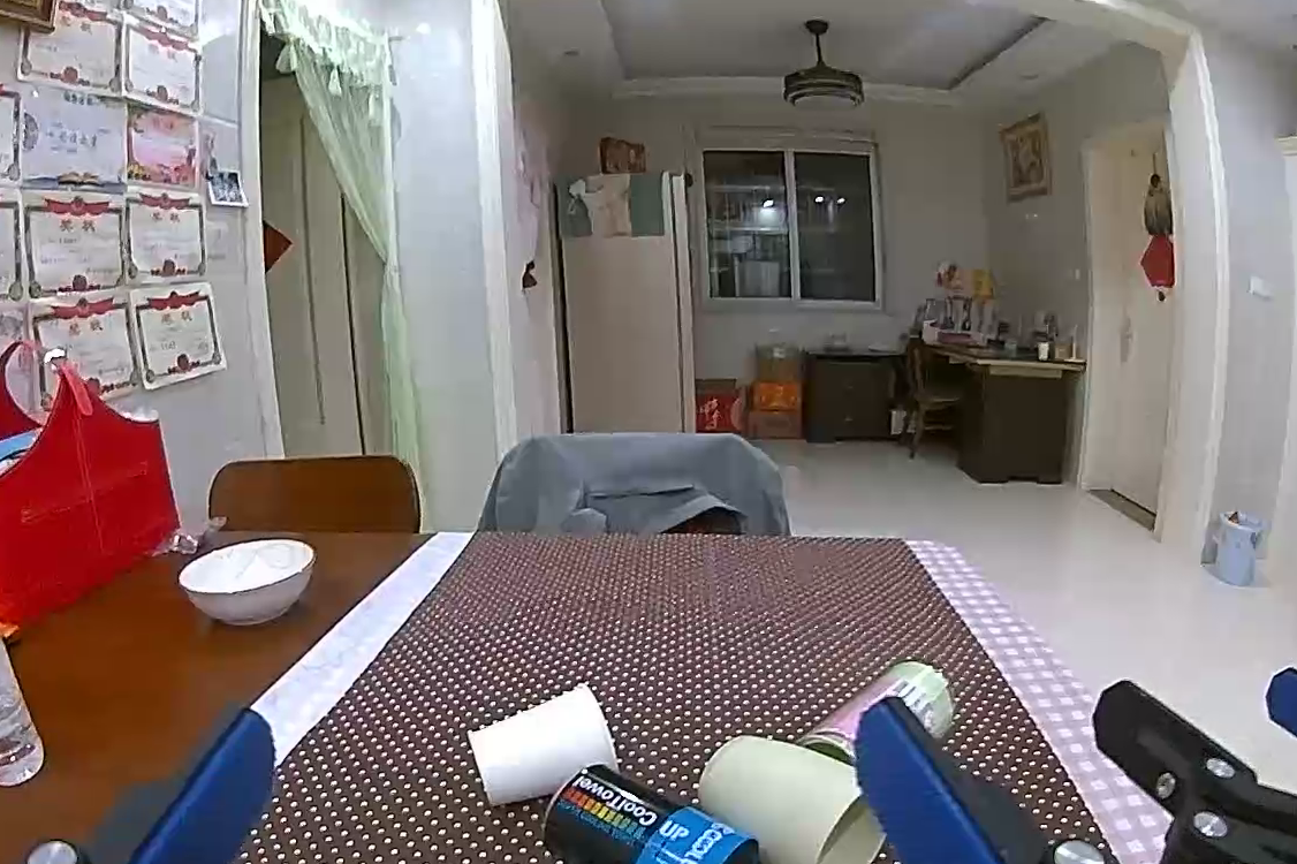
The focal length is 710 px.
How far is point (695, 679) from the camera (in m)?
0.619
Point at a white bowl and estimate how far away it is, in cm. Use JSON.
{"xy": [225, 588], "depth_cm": 80.1}
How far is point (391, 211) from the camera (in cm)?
243.0
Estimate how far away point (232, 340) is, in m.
1.566
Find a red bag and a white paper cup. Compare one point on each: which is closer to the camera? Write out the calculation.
Red bag: at (84, 504), depth ≈ 87.2 cm
White paper cup: at (539, 748), depth ≈ 45.1 cm
Depths: 45.1 < 87.2
Closer: white paper cup
